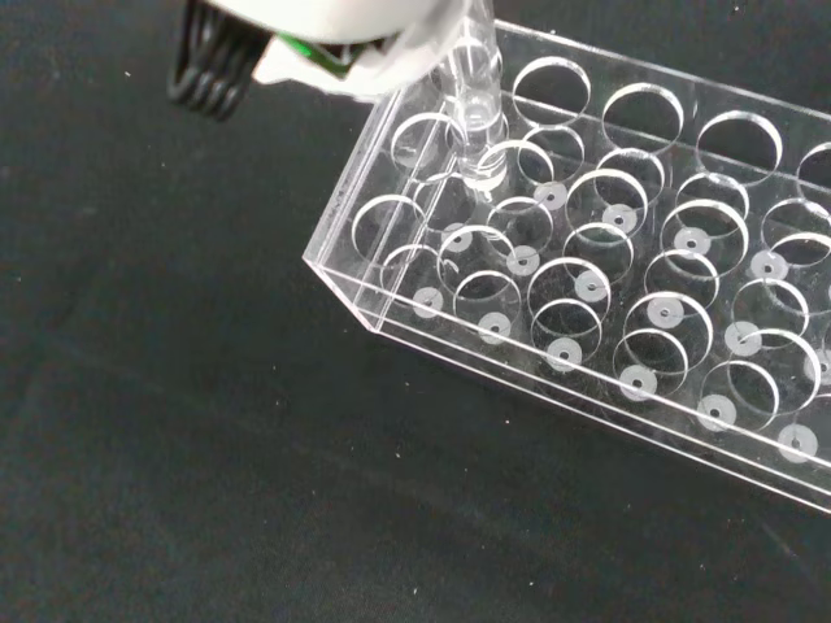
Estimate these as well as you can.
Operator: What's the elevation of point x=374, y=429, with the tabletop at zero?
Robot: 0 millimetres
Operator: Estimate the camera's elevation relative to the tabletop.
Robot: 254 millimetres
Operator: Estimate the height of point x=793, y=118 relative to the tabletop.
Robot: 69 millimetres
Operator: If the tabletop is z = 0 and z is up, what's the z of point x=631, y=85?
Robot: 69 millimetres
